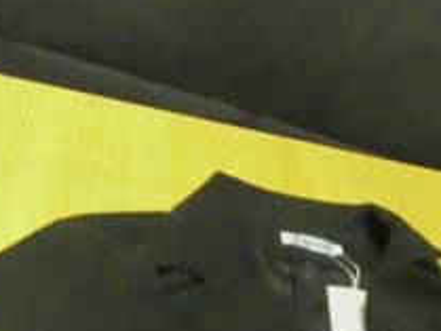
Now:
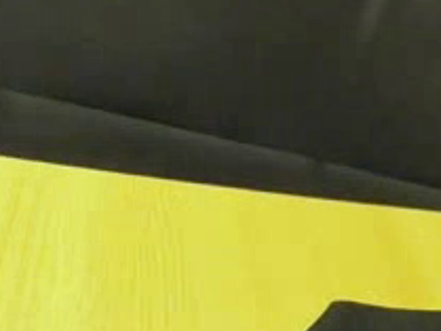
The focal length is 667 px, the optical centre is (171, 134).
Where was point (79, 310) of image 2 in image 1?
[43, 165]
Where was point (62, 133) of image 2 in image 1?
[54, 77]
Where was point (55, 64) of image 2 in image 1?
[54, 23]
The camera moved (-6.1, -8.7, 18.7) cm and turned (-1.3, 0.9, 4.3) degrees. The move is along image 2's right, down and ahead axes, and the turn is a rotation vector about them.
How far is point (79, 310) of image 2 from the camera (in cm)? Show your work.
In image 1: (43, 165)
Lens distortion: too large to triangulate
Depth by eye: about 36.0 cm
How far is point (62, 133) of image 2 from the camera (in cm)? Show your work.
In image 1: (54, 77)
Lens distortion: too large to triangulate
Depth by eye: about 62.9 cm
